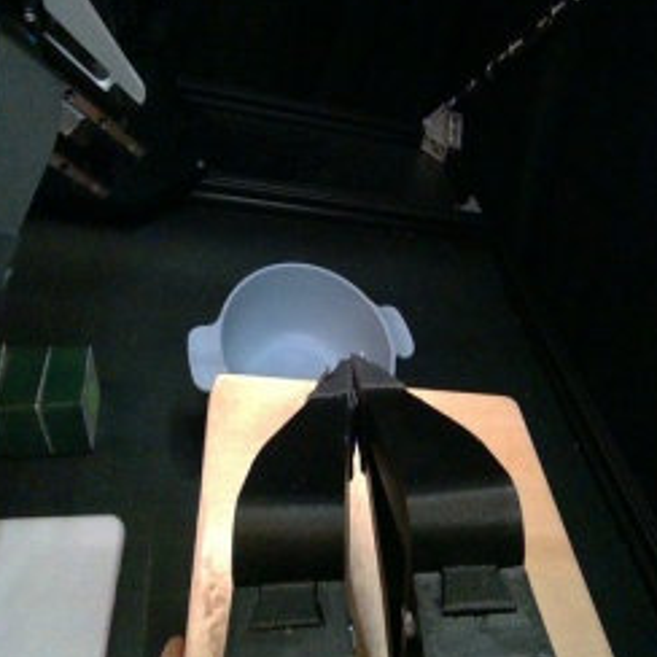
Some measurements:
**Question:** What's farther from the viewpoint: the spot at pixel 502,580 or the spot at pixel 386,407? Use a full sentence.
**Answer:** Of the spot at pixel 502,580 and the spot at pixel 386,407, the more distant from the viewpoint is the spot at pixel 386,407.

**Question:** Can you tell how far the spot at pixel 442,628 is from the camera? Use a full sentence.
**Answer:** The spot at pixel 442,628 has a depth from the camera of 3in.

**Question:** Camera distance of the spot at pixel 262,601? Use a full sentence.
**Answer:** The estimated depth of the spot at pixel 262,601 from the camera is 3in.

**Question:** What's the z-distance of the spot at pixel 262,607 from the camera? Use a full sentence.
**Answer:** The spot at pixel 262,607 is at a depth of 3in.

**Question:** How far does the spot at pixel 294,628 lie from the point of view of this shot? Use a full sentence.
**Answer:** The spot at pixel 294,628 has a depth from the camera of 3in.

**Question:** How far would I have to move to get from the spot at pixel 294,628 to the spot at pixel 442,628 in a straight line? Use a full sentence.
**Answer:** From the spot at pixel 294,628 to the spot at pixel 442,628 it is 1in.

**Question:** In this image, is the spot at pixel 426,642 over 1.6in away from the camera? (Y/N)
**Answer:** Y

